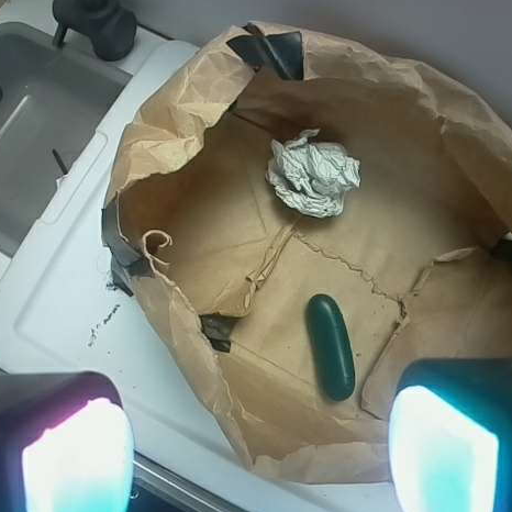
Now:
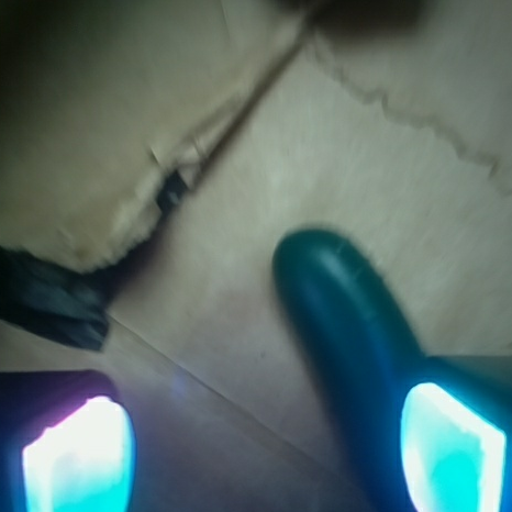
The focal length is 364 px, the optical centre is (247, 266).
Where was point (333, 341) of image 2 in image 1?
[314, 337]
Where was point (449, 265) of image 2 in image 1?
[350, 308]
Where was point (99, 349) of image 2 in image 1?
[228, 351]
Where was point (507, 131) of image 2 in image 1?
[365, 259]
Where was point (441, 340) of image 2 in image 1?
[350, 334]
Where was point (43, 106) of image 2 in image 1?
[195, 258]
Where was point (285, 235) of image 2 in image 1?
[292, 302]
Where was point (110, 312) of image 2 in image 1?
[231, 337]
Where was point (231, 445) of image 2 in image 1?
[282, 381]
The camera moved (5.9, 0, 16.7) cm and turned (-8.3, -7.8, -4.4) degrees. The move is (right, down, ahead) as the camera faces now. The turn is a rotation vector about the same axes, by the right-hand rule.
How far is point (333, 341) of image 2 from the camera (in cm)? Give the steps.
In image 1: (314, 337)
Lens distortion: small
With the camera's turn undone = (314, 337) rotated by (8.3, 7.8, 4.4) degrees = (361, 292)
Shift in y = 292 - 341 = -49 px
Pixels from centre = 292 - 266 = 26 px
Depth = (focal length * move down - pixels from centre * move ahead) / shift = (364 * 0 - 26 * 16.7) / (-49) = (0 - 434.2) / (-49) = -434.2 / (-49) = 8.9 cm
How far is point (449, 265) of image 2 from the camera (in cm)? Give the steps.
In image 1: (350, 308)
Lens distortion: too large to triangulate
Depth by eye ~ 9.2 cm
